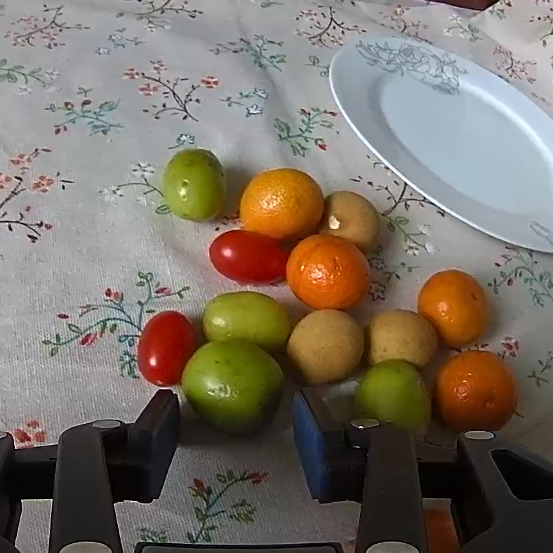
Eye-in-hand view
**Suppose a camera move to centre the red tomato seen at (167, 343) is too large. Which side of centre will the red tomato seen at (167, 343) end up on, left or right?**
right

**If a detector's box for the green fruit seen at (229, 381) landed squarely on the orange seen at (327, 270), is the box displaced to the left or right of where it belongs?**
right

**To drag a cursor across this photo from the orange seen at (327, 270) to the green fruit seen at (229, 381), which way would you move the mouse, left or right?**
left

